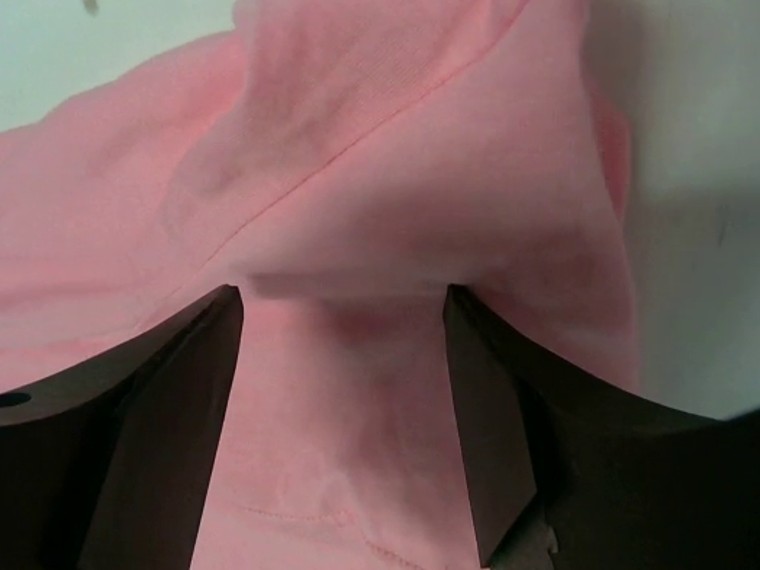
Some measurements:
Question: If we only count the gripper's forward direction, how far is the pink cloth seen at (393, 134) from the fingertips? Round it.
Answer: 0.02 metres

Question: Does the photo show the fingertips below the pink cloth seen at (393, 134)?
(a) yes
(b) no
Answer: a

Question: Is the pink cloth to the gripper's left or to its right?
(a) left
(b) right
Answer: b

